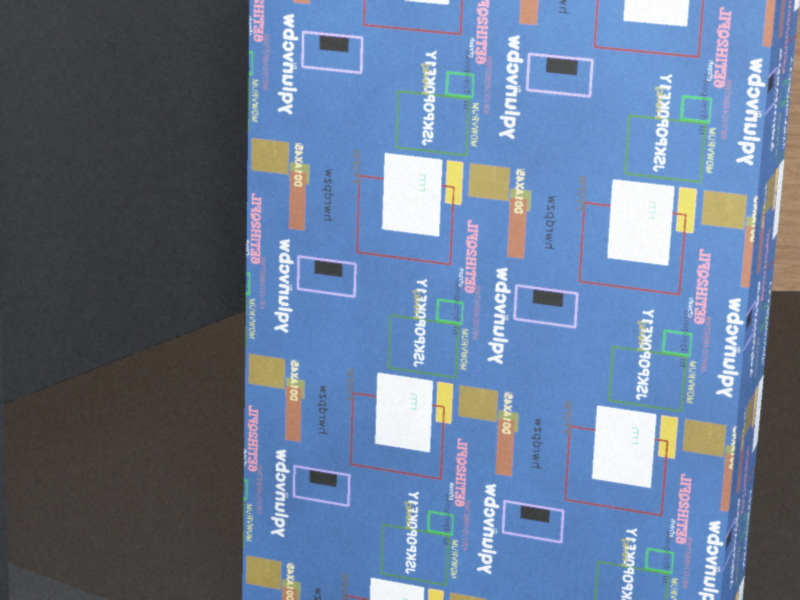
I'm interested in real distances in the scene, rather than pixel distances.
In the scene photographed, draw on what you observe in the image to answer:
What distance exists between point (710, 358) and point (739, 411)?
0.02 m

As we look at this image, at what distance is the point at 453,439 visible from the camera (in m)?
0.73

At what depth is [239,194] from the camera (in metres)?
0.87

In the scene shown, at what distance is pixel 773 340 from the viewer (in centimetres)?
122.8

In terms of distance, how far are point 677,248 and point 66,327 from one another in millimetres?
250

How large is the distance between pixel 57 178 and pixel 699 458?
264mm

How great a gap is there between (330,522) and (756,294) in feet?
0.60

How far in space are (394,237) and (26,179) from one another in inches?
5.68

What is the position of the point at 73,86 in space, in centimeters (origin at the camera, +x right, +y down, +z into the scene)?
(-12.4, -8.1, 76.8)

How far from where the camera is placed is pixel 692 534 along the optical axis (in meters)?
0.71

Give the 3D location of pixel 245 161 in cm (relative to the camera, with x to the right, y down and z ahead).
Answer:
(-6.6, -5.9, 86.8)

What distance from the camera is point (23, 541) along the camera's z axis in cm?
91.8

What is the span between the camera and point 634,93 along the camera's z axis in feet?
2.22

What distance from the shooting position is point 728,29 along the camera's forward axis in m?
0.66

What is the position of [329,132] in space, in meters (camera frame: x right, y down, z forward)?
(-0.025, -0.059, 0.717)

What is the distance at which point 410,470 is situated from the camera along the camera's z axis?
744mm

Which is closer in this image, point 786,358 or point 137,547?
point 137,547

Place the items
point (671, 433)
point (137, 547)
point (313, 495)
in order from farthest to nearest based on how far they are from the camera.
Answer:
point (137, 547), point (313, 495), point (671, 433)

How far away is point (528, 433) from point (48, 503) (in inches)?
12.61

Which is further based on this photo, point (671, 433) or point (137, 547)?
point (137, 547)

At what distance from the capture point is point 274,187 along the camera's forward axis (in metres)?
0.73

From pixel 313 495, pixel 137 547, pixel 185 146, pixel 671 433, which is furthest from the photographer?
pixel 137 547
